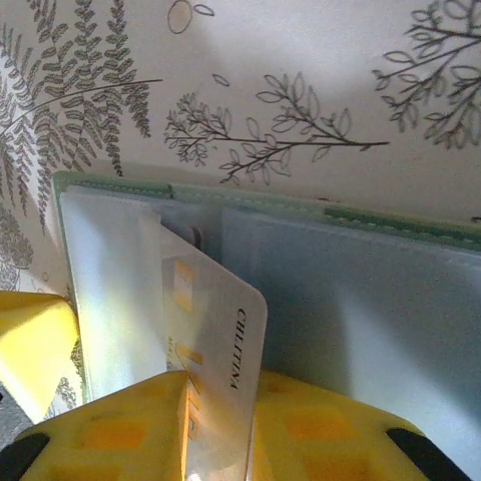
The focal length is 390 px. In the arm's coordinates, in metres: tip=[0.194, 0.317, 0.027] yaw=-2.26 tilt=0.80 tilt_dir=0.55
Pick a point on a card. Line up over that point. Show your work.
Card: pixel (212, 331)
Where the gripper would land: (215, 389)
Offset right in the image ≈ 0.003 m
Offset up in the image ≈ 0.017 m
Image right, in the arm's axes = (cos(yaw), sin(yaw)) = (cos(-2.26), sin(-2.26)) = (-0.636, -0.772)
Image up, in the arm's axes = (-sin(yaw), cos(yaw)) = (0.772, -0.636)
Move = offset right × image right + offset up × image up = 0.003 × (-0.636, -0.772) + 0.017 × (0.772, -0.636) = (0.011, -0.013) m
New position = tip + move = (0.194, 0.317) + (0.011, -0.013) = (0.205, 0.304) m
Distance to move = √(0.011² + (-0.013)²) = 0.017 m
Lined up before moving (within 0.02 m)? 0.017 < 0.02, so yes
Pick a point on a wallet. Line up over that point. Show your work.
Wallet: pixel (368, 341)
Where the gripper would land: (215, 389)
Offset right in the image ≈ 0.030 m
Offset up in the image ≈ 0.017 m
Image right, in the arm's axes = (cos(yaw), sin(yaw)) = (cos(-2.26), sin(-2.26)) = (-0.636, -0.772)
Image up, in the arm's axes = (-sin(yaw), cos(yaw)) = (0.772, -0.636)
Move = offset right × image right + offset up × image up = 0.030 × (-0.636, -0.772) + 0.017 × (0.772, -0.636) = (-0.006, -0.034) m
New position = tip + move = (0.194, 0.317) + (-0.006, -0.034) = (0.188, 0.283) m
Distance to move = √((-0.006)² + (-0.034)²) = 0.035 m
Lined up before moving (within 0.02 m)? 0.035 ≥ 0.02, so no
